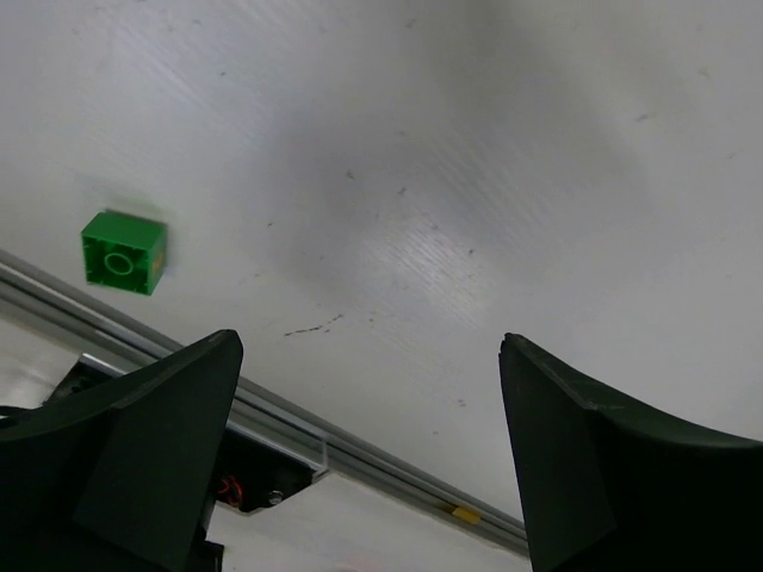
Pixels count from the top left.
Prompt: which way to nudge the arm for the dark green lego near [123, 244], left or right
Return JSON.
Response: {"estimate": "left"}

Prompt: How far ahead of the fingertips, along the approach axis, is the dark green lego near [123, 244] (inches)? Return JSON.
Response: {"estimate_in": 2.8}

